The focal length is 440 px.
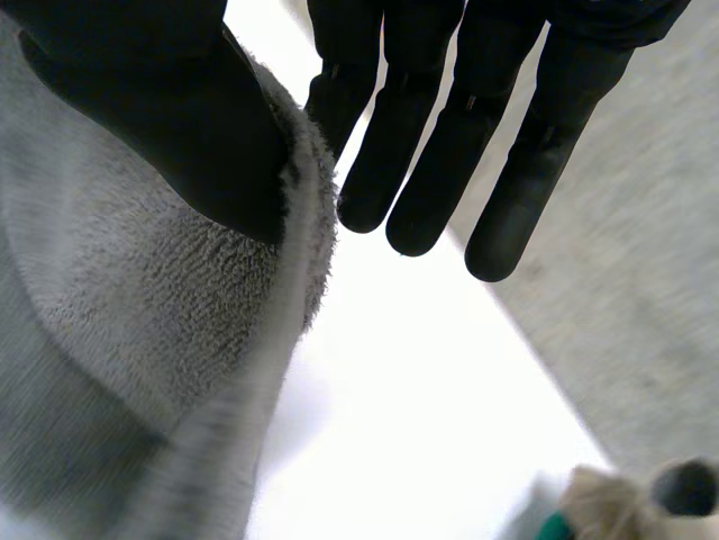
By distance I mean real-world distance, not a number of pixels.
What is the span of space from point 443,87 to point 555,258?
0.316 metres

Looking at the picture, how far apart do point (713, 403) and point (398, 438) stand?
435mm

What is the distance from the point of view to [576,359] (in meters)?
0.621

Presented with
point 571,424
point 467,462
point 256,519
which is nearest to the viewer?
point 256,519

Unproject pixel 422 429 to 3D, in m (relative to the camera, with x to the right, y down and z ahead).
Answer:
(0.060, 0.144, 0.391)

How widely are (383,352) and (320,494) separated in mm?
152

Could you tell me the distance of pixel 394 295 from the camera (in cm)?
48.7

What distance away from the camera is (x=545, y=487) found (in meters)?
0.464

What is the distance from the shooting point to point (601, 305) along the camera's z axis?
1.949ft

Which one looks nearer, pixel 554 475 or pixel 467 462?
pixel 467 462

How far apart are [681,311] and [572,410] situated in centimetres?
19.6

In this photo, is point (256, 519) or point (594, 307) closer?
point (256, 519)

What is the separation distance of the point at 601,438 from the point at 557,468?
156 mm

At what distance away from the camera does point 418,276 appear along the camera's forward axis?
549mm

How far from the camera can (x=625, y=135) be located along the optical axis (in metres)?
0.556

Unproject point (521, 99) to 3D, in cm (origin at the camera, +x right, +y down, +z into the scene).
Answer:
(23.6, -23.6, 62.5)

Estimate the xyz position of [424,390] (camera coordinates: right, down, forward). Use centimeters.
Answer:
(6.6, 11.9, 42.3)

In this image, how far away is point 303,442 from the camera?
0.306 meters

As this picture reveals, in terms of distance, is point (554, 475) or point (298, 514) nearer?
point (298, 514)

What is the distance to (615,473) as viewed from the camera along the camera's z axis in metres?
0.605

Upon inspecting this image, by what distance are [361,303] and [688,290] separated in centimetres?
41.2

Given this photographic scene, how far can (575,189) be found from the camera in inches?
23.49

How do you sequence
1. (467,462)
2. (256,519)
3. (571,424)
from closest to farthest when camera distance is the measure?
(256,519)
(467,462)
(571,424)
